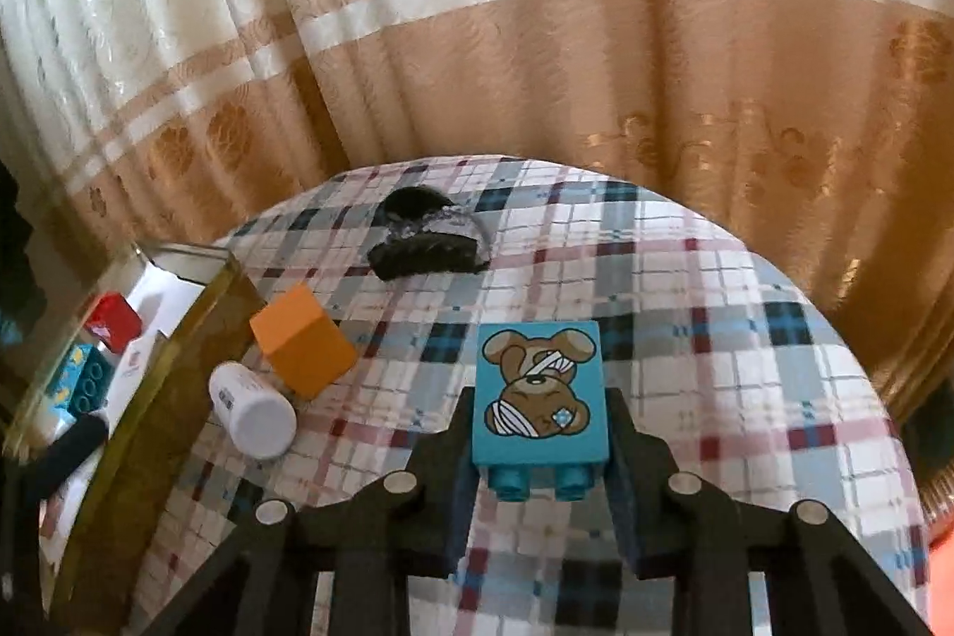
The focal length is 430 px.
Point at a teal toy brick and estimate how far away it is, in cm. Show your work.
Location: (538, 392)
Endpoints: (474, 411), (605, 411)
Apparent size = 605 − 474 = 131 px
Actual size ≈ 3.1 cm
Distance = focal length × actual size ÷ apparent size = 430 × 3.1 ÷ 131 = 10.2 cm
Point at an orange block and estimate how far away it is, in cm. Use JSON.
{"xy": [299, 338], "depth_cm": 18.0}
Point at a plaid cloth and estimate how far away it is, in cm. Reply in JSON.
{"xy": [722, 361], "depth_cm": 16.6}
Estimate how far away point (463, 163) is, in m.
0.32
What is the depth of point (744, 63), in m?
0.33
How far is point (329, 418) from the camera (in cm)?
18.9
